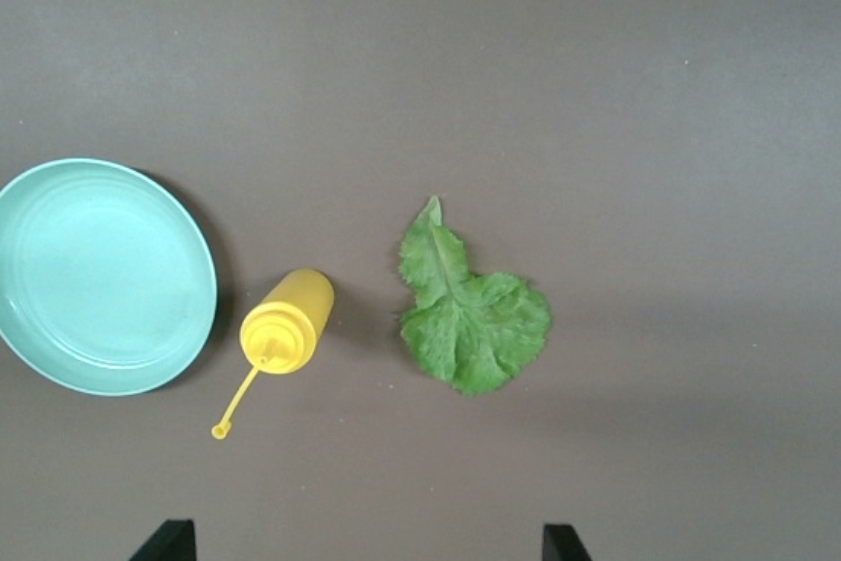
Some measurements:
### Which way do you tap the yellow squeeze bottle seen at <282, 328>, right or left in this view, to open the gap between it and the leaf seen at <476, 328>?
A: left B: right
A

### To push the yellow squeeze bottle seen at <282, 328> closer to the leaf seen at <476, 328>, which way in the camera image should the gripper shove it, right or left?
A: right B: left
A

